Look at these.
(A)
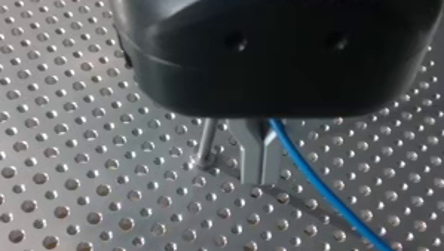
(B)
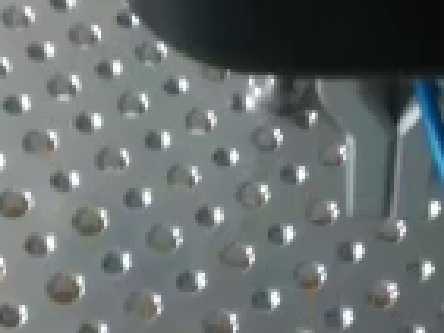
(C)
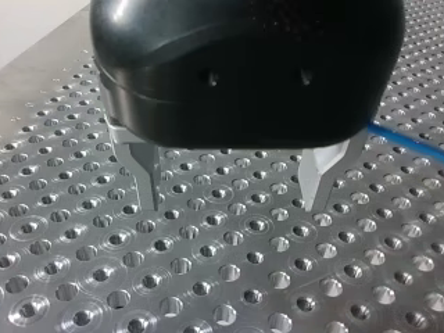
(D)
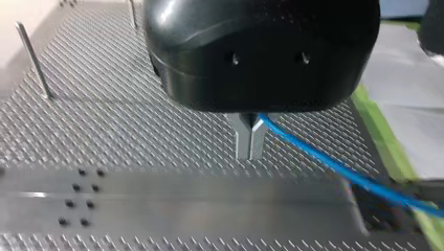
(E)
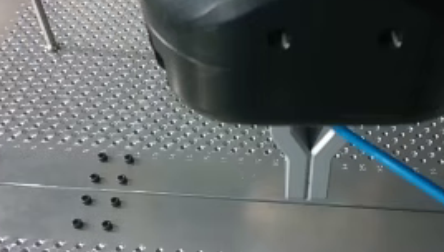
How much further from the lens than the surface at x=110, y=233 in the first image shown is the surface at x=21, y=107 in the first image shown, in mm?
44 mm
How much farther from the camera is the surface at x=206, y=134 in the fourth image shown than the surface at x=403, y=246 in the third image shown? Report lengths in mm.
423 mm
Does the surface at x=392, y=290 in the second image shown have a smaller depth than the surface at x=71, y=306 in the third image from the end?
nope
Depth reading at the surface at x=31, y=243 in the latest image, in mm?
516 mm
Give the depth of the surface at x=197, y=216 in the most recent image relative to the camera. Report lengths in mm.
527 mm
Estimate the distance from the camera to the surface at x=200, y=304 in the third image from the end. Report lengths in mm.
157 mm
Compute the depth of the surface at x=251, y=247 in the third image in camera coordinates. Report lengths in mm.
183 mm
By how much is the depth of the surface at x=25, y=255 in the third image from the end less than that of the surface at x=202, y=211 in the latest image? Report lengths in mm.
361 mm
